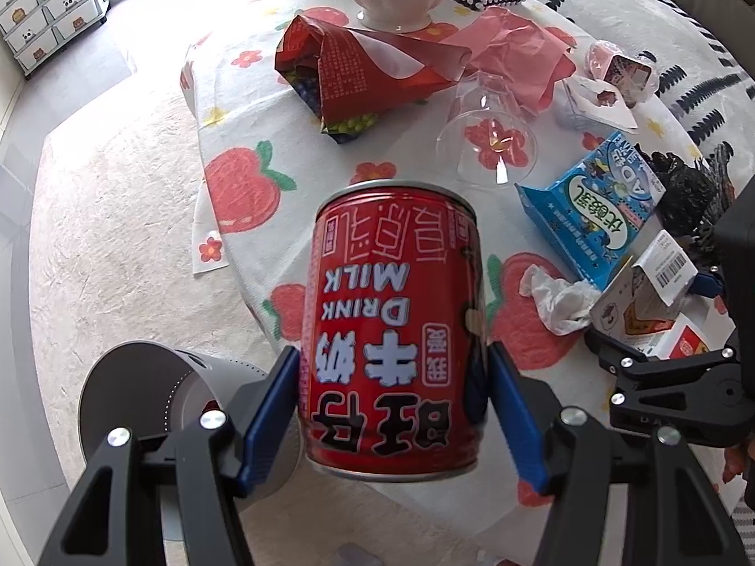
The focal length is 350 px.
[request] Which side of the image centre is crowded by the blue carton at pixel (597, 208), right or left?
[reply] right
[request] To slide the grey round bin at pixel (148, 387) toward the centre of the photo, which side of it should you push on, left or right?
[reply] left
